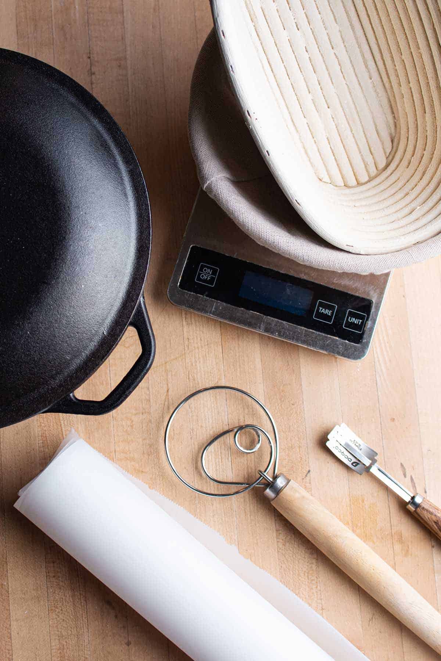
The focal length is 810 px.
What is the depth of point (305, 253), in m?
0.486
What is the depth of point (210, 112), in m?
0.509
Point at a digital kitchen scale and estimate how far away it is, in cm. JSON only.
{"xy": [273, 287], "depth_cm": 58.9}
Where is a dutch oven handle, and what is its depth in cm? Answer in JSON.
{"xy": [125, 382], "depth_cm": 51.5}
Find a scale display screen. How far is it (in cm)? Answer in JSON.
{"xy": [275, 294], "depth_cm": 58.9}
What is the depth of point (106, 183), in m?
0.472
